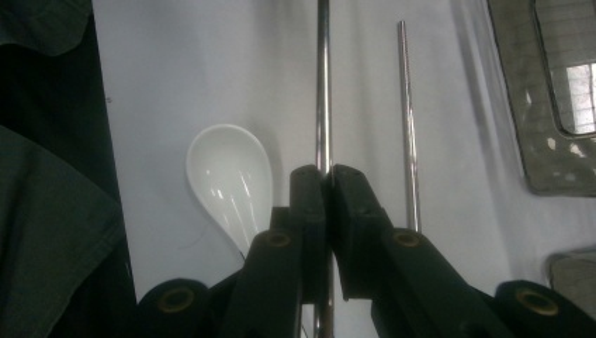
estimated depth of the loose chopstick at (406, 120) (centimeters): 19.0
estimated depth of the point at (162, 162) (centimeters): 17.1
the point at (356, 255) depth value (centimeters): 7.4
